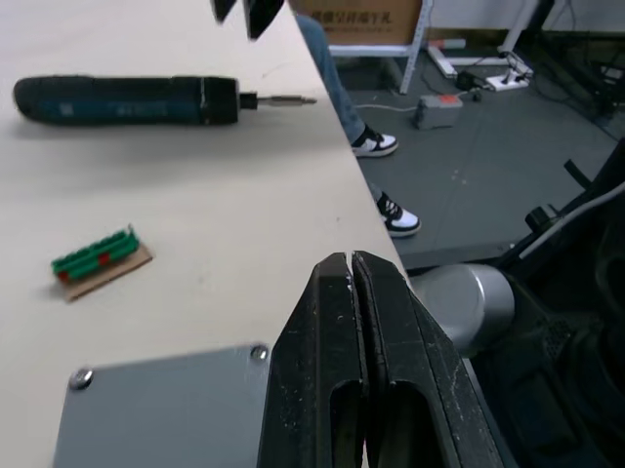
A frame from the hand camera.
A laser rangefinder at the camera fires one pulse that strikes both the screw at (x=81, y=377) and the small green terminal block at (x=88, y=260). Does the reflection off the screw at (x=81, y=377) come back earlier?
yes
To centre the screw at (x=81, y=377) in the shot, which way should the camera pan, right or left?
left
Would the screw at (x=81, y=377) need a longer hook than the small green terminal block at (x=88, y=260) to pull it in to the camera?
no
